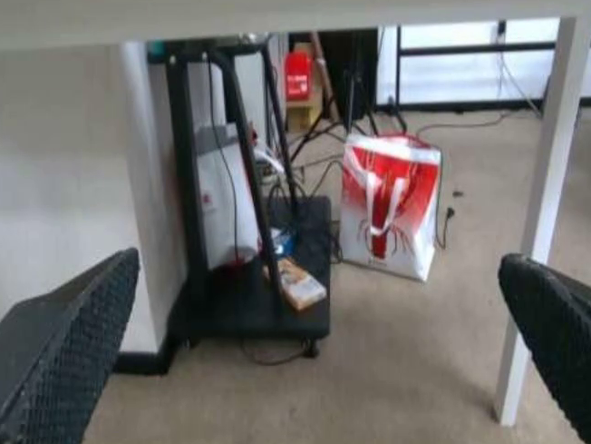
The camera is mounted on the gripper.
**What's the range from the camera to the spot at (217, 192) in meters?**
about 1.114 m

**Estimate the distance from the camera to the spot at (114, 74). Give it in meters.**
about 0.837 m

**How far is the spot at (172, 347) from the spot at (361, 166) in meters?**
about 0.655 m

